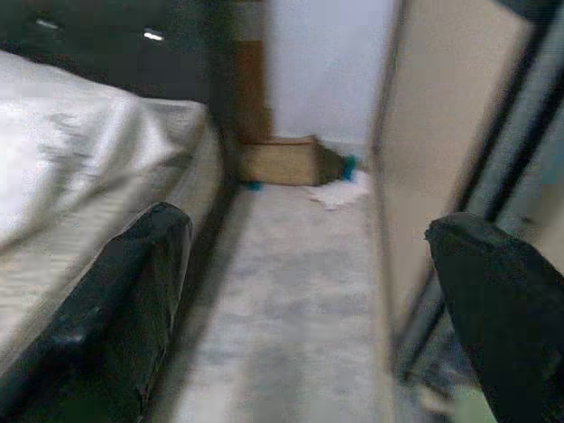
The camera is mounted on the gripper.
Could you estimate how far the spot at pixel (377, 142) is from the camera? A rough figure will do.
126 cm
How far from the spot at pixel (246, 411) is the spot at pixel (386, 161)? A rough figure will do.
72 cm
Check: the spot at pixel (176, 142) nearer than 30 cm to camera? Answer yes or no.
no
